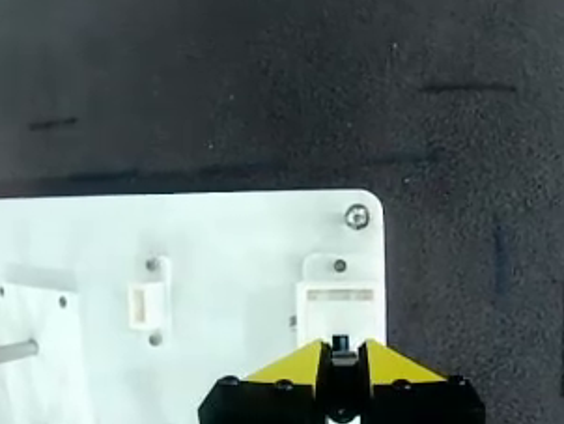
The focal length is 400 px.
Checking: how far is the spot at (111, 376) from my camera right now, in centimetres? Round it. 16 centimetres.
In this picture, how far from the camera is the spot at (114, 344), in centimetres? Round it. 16 centimetres.
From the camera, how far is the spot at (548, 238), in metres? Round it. 0.14 metres.
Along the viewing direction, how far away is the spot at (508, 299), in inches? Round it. 6 inches.
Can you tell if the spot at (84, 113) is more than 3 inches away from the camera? Yep.
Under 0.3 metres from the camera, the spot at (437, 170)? Yep.
